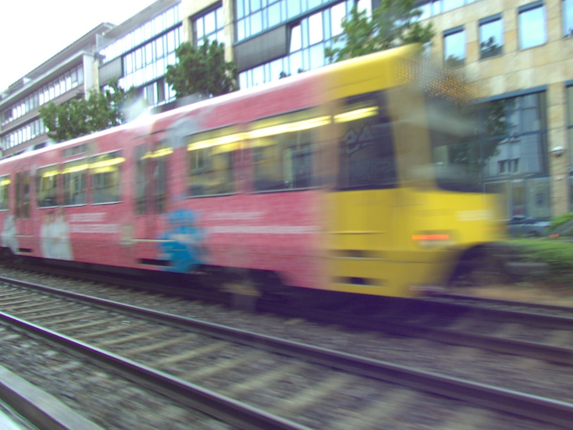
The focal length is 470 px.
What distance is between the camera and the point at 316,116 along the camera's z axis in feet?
28.8

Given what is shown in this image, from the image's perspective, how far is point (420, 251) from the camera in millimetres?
5374

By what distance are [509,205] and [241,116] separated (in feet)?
14.1

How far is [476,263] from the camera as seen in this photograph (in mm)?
4809

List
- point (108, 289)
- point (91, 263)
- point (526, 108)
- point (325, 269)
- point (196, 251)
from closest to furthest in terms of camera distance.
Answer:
point (325, 269) → point (526, 108) → point (196, 251) → point (108, 289) → point (91, 263)

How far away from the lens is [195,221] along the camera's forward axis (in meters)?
8.19

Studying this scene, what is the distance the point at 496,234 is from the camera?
4.72 m

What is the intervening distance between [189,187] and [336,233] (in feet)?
11.3

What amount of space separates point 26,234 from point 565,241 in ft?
45.6

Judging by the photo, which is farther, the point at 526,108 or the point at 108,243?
the point at 108,243

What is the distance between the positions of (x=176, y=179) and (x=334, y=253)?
12.2ft

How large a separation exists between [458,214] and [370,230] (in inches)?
43.3

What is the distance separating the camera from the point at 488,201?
15.5 ft

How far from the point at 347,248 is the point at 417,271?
3.21 feet

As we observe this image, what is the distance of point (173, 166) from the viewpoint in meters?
8.66

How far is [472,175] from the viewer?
4802 millimetres

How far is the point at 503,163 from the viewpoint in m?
4.71

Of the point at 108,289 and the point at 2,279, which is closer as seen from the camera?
the point at 108,289

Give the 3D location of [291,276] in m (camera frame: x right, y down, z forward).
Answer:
(0.08, 0.89, 6.88)

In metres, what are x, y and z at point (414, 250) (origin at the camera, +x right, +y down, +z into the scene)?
(1.51, 0.40, 5.40)

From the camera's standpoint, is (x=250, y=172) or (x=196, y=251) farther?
(x=250, y=172)

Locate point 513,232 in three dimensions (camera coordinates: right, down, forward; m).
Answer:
(2.50, 0.18, 4.96)

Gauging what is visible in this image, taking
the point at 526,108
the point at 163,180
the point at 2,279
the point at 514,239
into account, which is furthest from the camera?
the point at 2,279
